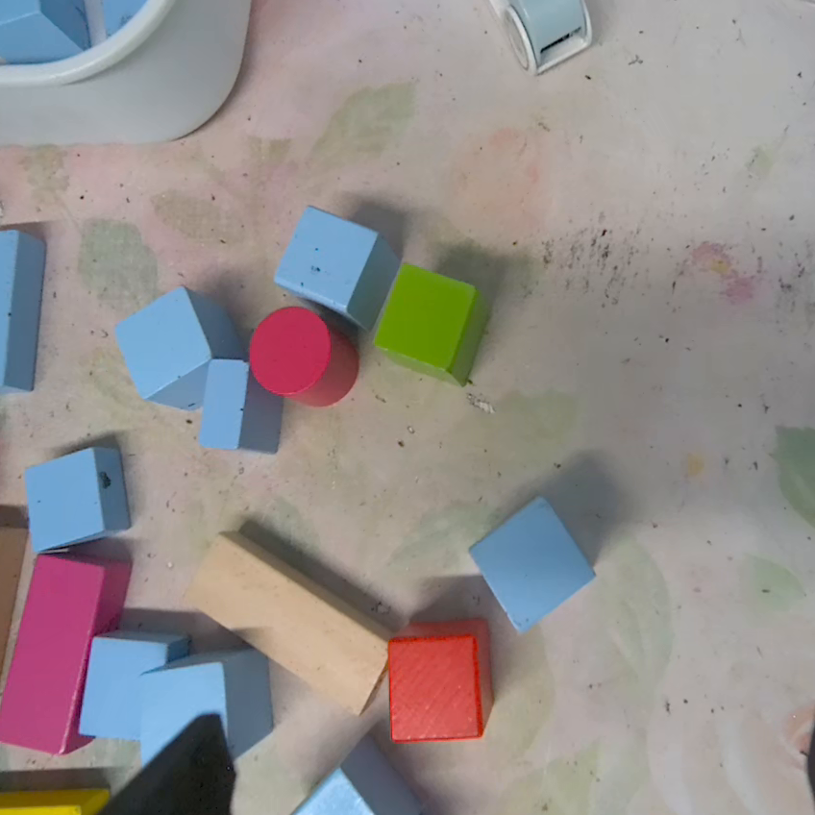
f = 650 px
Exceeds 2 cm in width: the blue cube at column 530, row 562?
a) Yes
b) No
a)

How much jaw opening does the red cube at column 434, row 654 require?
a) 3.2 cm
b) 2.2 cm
a)

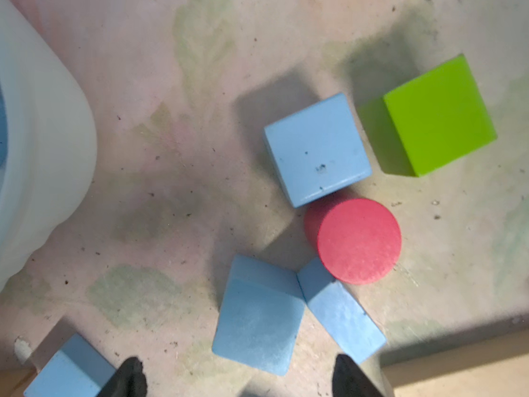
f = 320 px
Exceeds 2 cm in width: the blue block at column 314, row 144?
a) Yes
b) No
a)

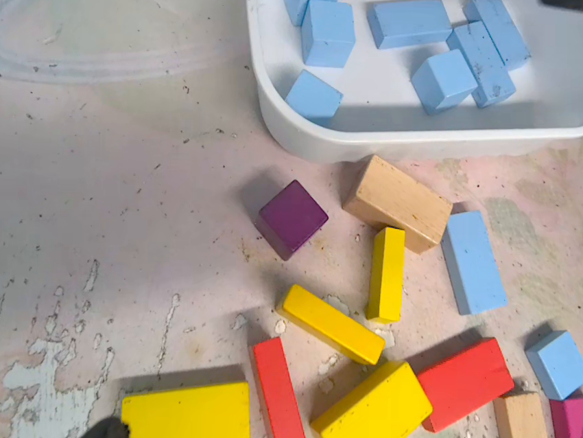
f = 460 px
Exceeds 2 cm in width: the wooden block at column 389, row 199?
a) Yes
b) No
a)

